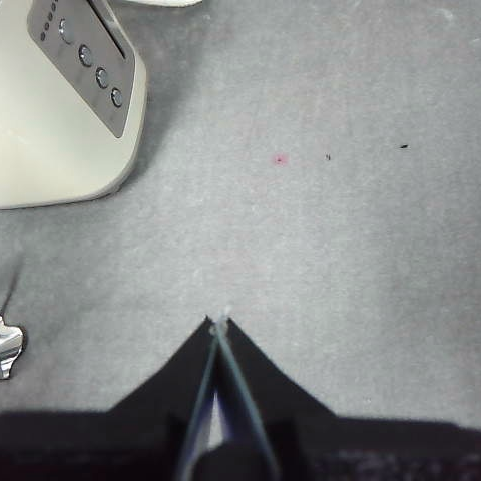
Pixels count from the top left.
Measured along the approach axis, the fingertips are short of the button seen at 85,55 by 20.3 cm.
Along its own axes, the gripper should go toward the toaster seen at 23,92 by 11.6 cm left and 5.7 cm up.
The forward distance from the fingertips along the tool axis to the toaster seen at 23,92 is 15.8 cm.
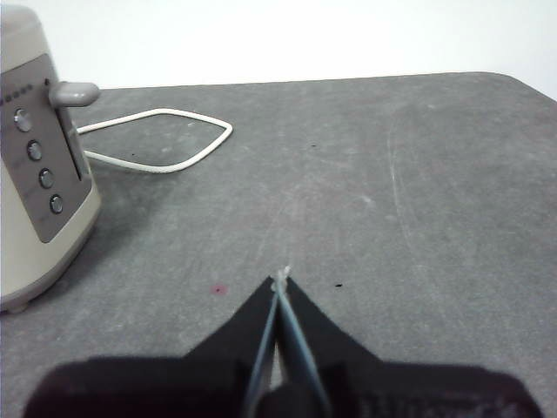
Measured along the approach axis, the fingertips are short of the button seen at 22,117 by 13.4 cm.
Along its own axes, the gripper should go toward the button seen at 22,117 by 16.4 cm left and 3.6 cm up.
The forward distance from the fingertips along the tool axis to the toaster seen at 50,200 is 14.1 cm.
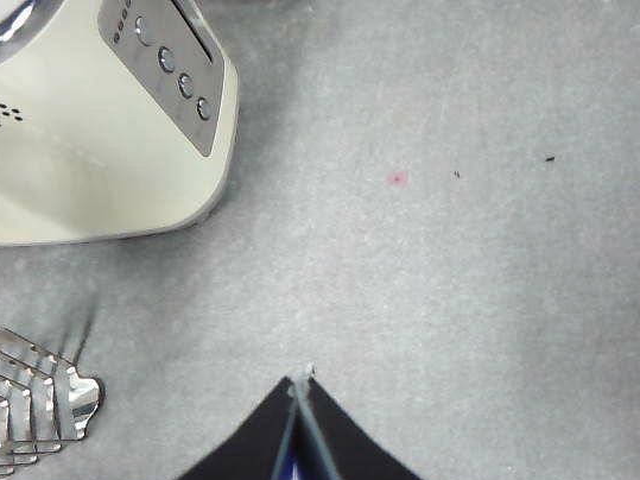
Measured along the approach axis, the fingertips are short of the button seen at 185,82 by 22.1 cm.
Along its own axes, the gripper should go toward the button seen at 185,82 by 7.1 cm left and 6.8 cm up.
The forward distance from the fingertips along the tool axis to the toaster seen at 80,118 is 16.1 cm.
